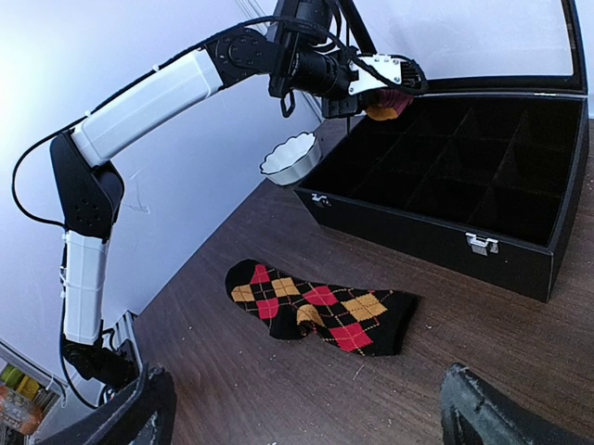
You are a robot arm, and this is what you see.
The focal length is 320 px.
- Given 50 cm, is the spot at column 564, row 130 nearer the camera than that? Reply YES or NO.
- YES
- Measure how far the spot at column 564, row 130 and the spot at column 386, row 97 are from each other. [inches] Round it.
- around 10 in
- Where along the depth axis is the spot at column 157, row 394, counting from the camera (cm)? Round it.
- around 8 cm
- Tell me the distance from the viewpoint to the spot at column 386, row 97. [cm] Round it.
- around 42 cm
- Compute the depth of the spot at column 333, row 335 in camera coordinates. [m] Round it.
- around 0.33 m
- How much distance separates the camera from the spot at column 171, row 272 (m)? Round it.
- around 0.71 m
